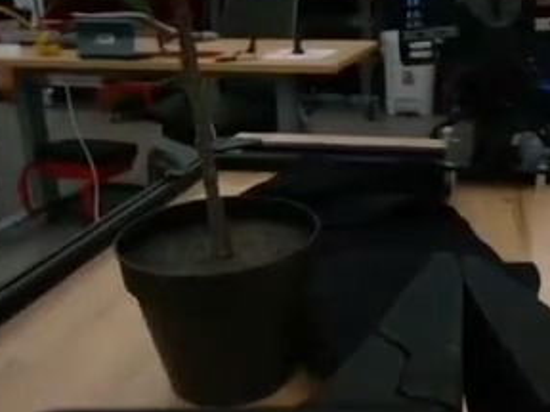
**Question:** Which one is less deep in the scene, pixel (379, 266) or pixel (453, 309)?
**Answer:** Between pixel (379, 266) and pixel (453, 309), the lens is nearest to pixel (453, 309).

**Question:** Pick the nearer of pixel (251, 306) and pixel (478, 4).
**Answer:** When pixel (251, 306) and pixel (478, 4) are compared by distance to the camera, the closer is pixel (251, 306).

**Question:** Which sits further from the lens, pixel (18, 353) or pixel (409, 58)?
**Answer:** Of the two, pixel (409, 58) and pixel (18, 353), the farther is pixel (409, 58).

